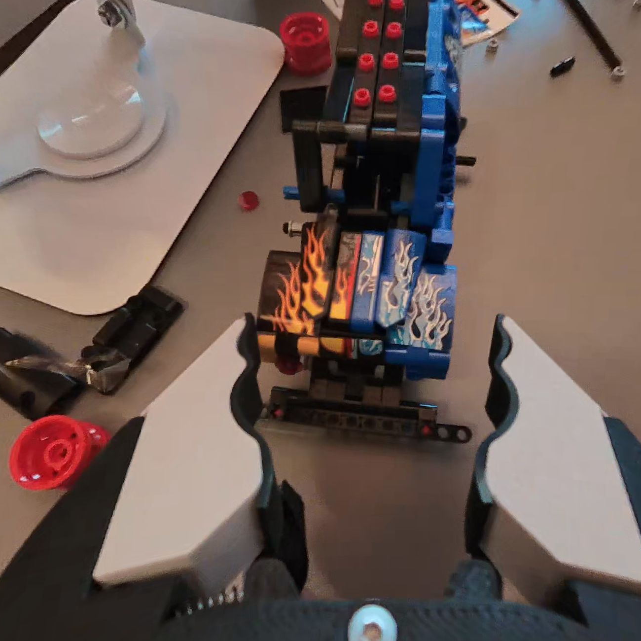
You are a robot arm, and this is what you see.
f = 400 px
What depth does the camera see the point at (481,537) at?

6.6 centimetres.

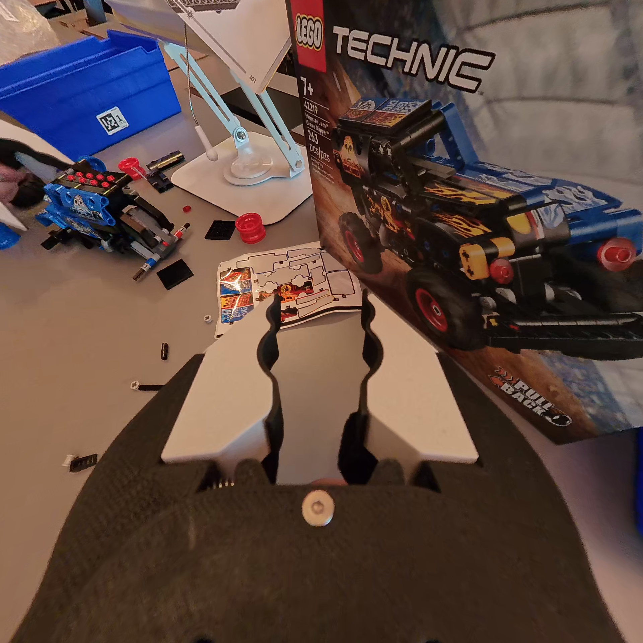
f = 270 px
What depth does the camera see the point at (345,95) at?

15.4 centimetres.

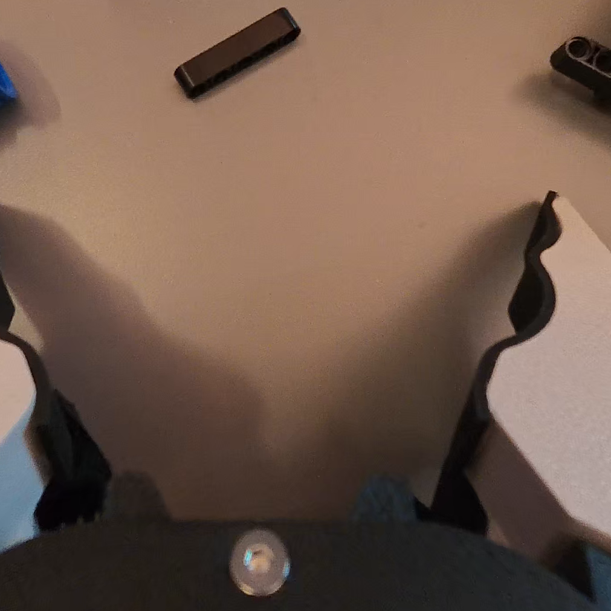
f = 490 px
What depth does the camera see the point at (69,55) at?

13.1 centimetres.

